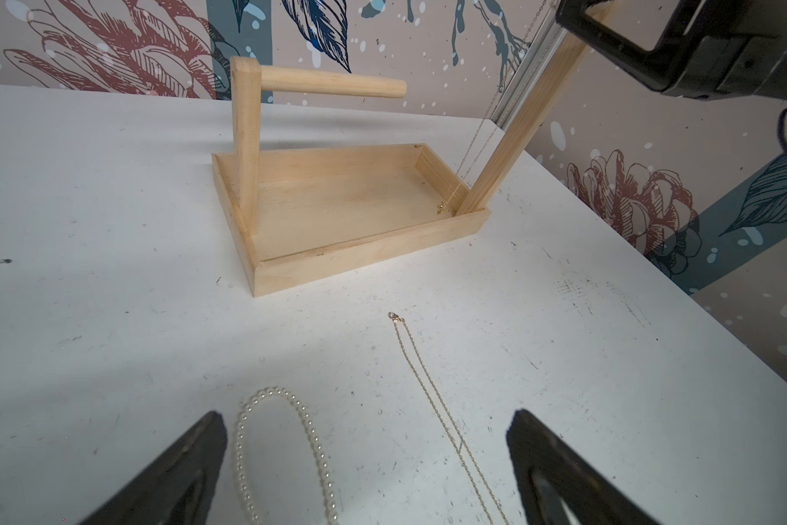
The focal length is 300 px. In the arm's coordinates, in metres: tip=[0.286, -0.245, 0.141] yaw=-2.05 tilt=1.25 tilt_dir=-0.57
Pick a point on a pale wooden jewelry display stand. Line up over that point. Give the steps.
Pale wooden jewelry display stand: pixel (346, 204)
Going straight down, the gripper lands at: (307, 491)
Offset right in the image ≈ 0.010 m
Offset up in the image ≈ 0.269 m
Image right, in the arm's axes = (cos(yaw), sin(yaw)) = (cos(-2.05), sin(-2.05)) = (-0.461, -0.887)
Image up, in the arm's axes = (-sin(yaw), cos(yaw)) = (0.887, -0.461)
Move = offset right · image right + offset up · image up = 0.010 · (-0.461, -0.887) + 0.269 · (0.887, -0.461) = (0.234, -0.133) m
Target = tip + move = (0.286, -0.245) + (0.234, -0.133) = (0.520, -0.378) m
Length of the move = √(0.234² + (-0.133)²) = 0.269 m
Already lined up (within 0.02 m)? 0.269 ≥ 0.02, so no
